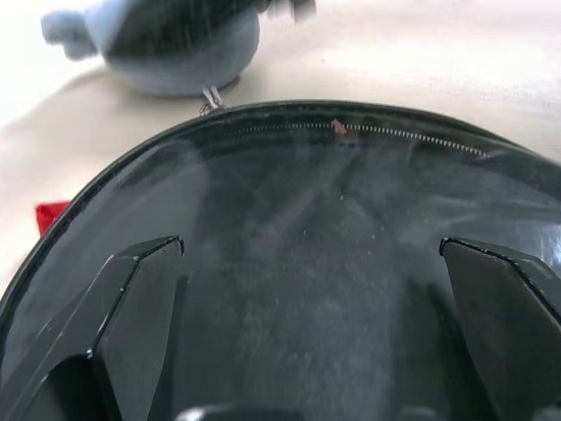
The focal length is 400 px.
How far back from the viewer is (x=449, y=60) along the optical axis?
0.229 metres

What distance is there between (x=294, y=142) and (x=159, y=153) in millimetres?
50

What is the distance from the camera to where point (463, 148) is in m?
0.145

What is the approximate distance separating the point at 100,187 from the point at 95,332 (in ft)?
0.289

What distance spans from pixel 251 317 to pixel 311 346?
0.017m

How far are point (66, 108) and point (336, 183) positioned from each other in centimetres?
14.9

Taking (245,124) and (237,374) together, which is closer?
(237,374)

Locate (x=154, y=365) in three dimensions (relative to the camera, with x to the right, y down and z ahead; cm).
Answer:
(-2.4, 3.0, 7.7)

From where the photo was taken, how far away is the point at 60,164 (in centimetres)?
17.4

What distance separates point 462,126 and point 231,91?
0.377 ft

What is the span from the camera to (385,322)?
10.1 cm

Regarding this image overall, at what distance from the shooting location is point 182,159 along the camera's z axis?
149 millimetres

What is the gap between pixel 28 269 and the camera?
4.41 inches

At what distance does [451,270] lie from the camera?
9.7 centimetres

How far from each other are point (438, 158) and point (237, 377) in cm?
10.2

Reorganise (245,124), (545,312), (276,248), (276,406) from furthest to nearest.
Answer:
(245,124) > (276,248) > (276,406) > (545,312)

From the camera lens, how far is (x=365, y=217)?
128mm

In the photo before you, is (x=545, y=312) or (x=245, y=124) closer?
(x=545, y=312)

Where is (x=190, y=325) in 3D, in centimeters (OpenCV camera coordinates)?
(-2.3, 3.0, 10.3)

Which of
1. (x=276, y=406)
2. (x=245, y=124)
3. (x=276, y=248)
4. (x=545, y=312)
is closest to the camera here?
(x=545, y=312)

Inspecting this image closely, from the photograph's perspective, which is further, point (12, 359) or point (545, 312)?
point (12, 359)

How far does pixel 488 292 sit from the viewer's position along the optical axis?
3.21 inches

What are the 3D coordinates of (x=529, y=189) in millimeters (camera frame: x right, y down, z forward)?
(82, -7, 131)
